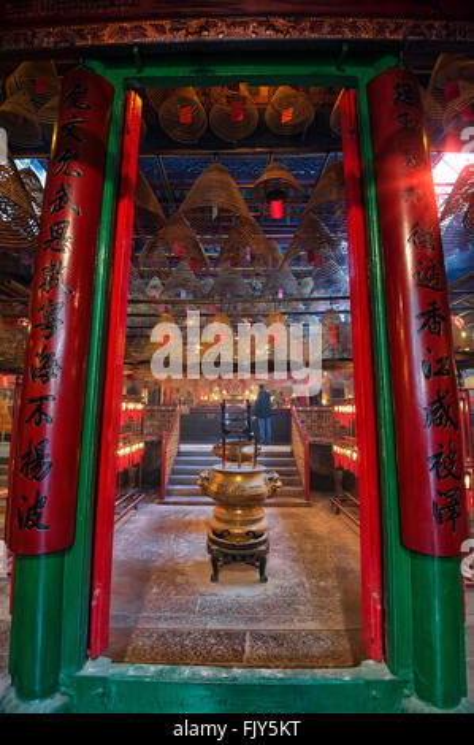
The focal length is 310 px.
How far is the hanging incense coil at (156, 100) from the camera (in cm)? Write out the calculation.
Opposite edges: (144, 92), (170, 92)
True span ≈ 25.9 cm
Span in the image = 170 - 144 = 26 px
Distance = focal length * true span / span in the image = 310 * 25.9 / 26 = 308.8 cm
